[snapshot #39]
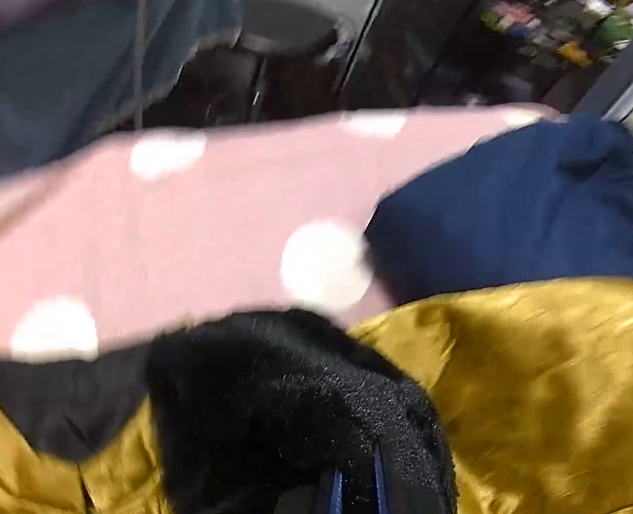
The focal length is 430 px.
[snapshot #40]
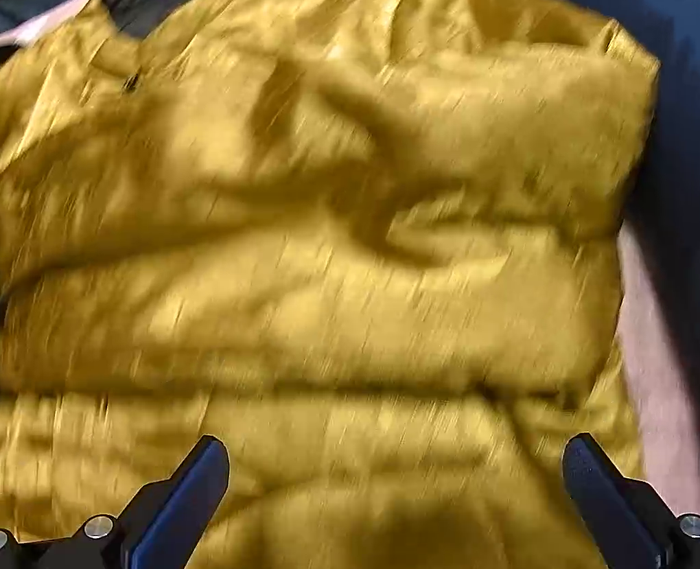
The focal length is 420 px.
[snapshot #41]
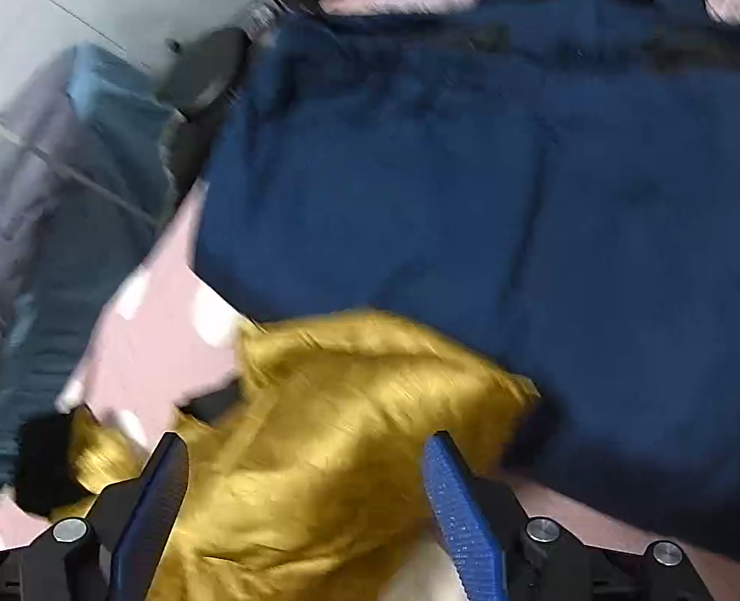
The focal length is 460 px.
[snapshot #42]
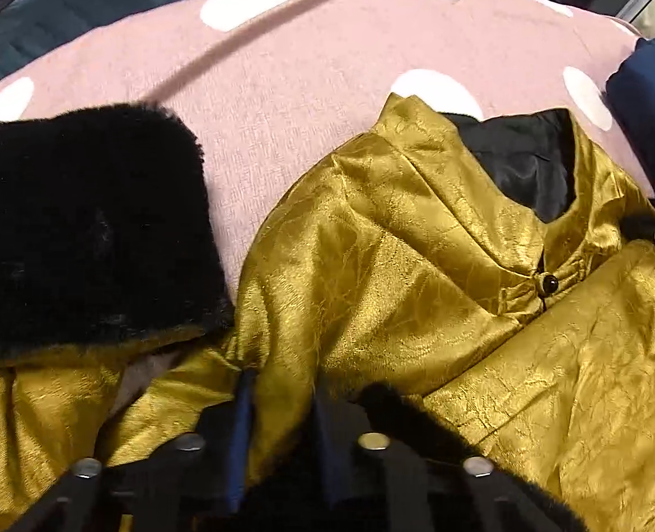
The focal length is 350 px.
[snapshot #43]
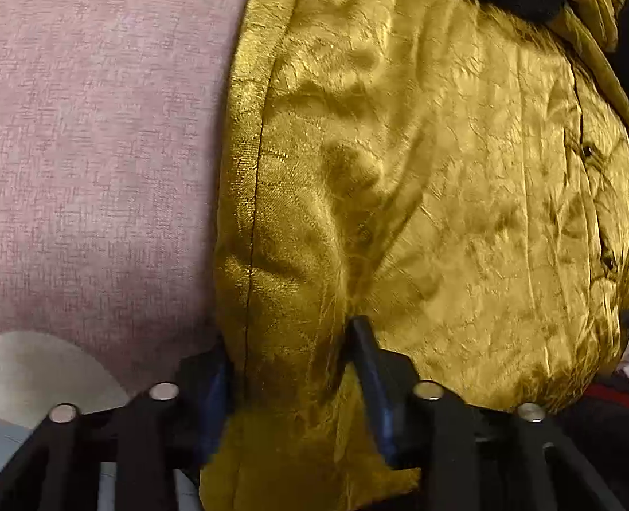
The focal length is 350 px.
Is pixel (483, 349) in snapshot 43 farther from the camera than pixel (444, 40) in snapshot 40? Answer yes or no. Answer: No
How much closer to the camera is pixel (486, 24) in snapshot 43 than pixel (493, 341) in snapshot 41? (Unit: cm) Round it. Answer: 8 cm
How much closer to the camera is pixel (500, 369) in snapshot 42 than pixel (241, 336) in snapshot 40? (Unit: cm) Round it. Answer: 2 cm
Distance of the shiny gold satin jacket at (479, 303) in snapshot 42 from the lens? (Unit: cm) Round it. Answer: Approximately 14 cm
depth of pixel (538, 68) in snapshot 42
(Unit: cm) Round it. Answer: Approximately 22 cm
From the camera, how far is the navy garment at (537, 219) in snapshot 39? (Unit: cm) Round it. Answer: Approximately 29 cm
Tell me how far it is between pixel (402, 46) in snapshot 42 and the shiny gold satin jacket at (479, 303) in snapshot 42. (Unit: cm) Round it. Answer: Approximately 18 cm
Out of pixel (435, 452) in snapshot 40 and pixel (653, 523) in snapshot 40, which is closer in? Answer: Pixel (653, 523) in snapshot 40
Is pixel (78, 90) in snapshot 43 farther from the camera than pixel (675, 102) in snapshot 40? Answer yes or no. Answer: No
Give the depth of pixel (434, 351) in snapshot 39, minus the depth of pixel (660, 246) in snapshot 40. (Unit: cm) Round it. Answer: 6 cm
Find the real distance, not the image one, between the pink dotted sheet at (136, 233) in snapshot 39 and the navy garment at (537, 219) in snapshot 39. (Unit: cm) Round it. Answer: Approximately 29 cm
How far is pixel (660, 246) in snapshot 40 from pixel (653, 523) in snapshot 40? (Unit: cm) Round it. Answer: Approximately 15 cm
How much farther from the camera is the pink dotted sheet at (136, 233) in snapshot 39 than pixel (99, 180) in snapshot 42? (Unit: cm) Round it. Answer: 21 cm
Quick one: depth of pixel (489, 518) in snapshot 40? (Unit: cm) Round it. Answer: Approximately 13 cm
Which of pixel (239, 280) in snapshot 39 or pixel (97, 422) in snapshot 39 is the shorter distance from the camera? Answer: Pixel (97, 422) in snapshot 39
